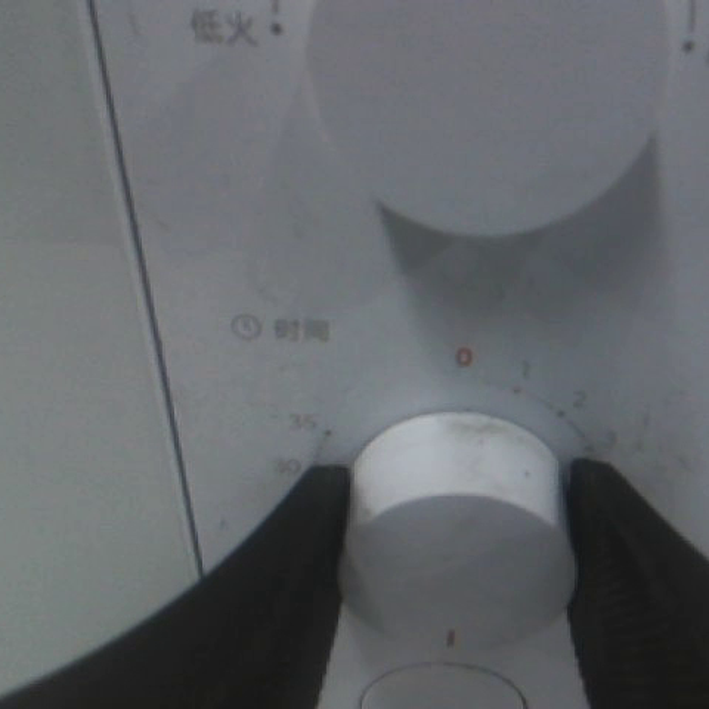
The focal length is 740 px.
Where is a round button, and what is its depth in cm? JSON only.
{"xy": [486, 117], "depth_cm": 7.6}
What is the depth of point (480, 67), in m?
0.074
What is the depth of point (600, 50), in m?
0.073
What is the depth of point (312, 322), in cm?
10.9
